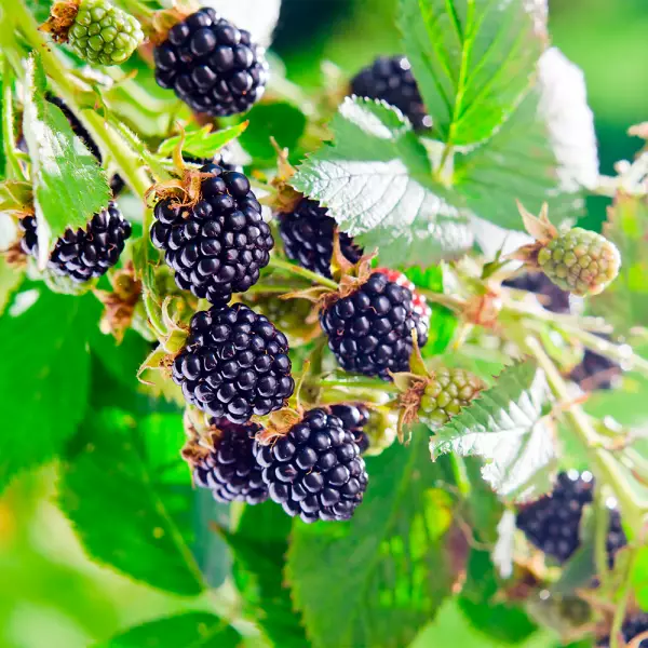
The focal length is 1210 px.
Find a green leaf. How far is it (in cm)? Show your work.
Location: (57, 167)
Endpoints: (34, 53), (72, 228)
Apparent size = √((72 − 34)² + (228 − 53)²) = 179 px
Physical size ≈ 2.9 cm
Distance from the camera = focal length × physical size ÷ apparent size = 1210 × 2.9 ÷ 179 = 19.6 cm
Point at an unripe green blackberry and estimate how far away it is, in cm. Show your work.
Location: (580, 261)
Endpoints: (538, 257), (619, 266)
Apparent size = √((619 − 538)² + (266 − 257)²) = 81 px
Physical size ≈ 1.6 cm
Distance from the camera = focal length × physical size ÷ apparent size = 1210 × 1.6 ÷ 81 = 23.9 cm
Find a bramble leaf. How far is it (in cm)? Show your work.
Location: (377, 556)
Endpoints: (321, 647), (424, 435)
Apparent size = √((424 − 321)² + (647 − 435)²) = 236 px
Physical size ≈ 5.1 cm
Distance from the camera = focal length × physical size ÷ apparent size = 1210 × 5.1 ÷ 236 = 26.1 cm
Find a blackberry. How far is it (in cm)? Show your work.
Location: (215, 237)
Endpoints: (212, 302), (218, 166)
Apparent size = √((218 − 212)² + (302 − 166)²) = 136 px
Physical size ≈ 2.3 cm
Distance from the camera = focal length × physical size ÷ apparent size = 1210 × 2.3 ÷ 136 = 20.5 cm
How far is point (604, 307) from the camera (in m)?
0.277
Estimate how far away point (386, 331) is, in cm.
22.1
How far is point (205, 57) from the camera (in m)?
0.234
